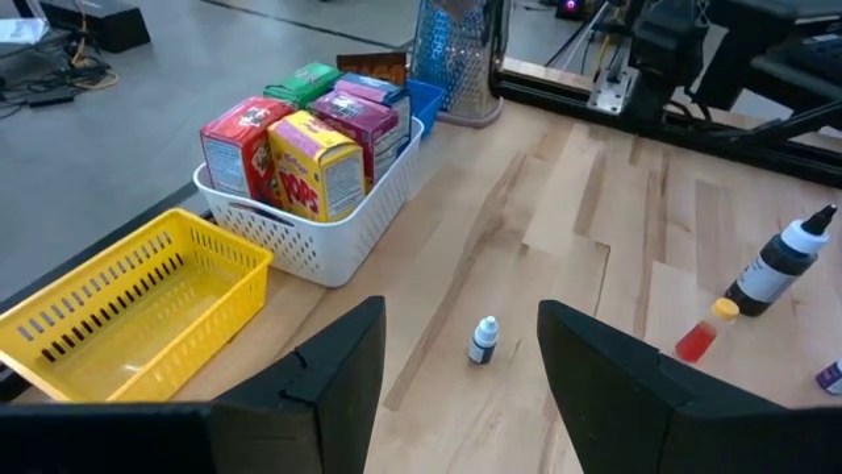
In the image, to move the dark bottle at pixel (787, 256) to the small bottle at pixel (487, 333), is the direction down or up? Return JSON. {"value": "down"}
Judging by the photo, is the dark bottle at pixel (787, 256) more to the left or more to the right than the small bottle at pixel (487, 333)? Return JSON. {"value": "right"}
